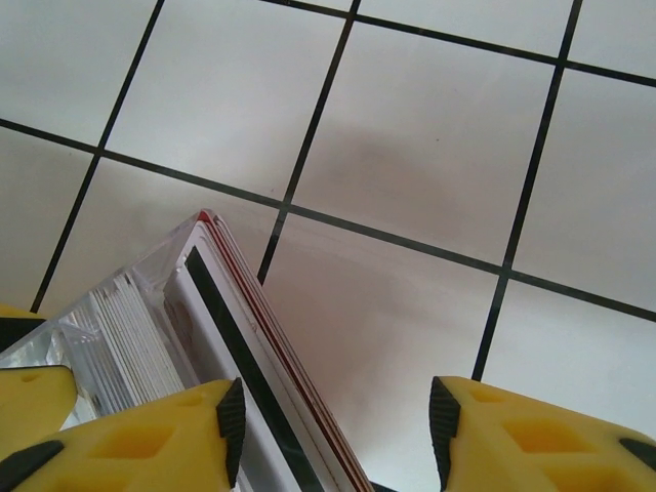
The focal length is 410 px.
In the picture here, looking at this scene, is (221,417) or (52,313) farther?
(52,313)

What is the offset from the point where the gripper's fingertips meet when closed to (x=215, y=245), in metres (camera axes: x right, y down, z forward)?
(-0.034, -0.036, 0.021)

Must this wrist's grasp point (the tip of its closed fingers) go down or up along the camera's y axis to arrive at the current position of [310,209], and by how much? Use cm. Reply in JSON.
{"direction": "up", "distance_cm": 5.3}

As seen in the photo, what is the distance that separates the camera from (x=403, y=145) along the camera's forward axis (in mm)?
184

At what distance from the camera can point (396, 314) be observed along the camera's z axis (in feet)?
0.566

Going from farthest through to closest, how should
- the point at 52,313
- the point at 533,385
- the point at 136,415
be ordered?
the point at 52,313, the point at 533,385, the point at 136,415

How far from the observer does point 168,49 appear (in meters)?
0.204

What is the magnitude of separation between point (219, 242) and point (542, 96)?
0.518 ft

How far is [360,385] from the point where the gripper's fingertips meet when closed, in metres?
0.081

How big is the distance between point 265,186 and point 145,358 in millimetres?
97

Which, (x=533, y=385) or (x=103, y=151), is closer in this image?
(x=533, y=385)

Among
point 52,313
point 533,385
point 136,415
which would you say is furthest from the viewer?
point 52,313

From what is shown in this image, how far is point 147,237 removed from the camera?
0.190 meters

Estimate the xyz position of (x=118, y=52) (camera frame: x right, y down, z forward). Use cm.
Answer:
(-10.8, -10.2, 20.7)

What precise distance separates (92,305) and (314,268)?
88 mm

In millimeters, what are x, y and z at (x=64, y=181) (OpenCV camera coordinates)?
(-131, -34, 199)

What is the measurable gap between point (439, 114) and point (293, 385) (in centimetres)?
14.1

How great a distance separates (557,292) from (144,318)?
0.157 meters

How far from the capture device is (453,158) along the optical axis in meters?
0.180

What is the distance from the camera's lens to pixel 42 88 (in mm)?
209

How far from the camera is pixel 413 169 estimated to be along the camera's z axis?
0.596ft

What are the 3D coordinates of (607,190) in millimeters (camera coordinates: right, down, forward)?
(119, -26, 171)

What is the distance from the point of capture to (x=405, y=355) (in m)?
0.170

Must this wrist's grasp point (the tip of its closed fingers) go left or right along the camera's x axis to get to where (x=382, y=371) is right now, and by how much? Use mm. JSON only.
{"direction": "right", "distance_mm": 21}

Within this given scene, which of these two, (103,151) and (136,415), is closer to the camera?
(136,415)

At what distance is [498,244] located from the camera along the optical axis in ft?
0.566

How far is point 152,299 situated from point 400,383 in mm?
104
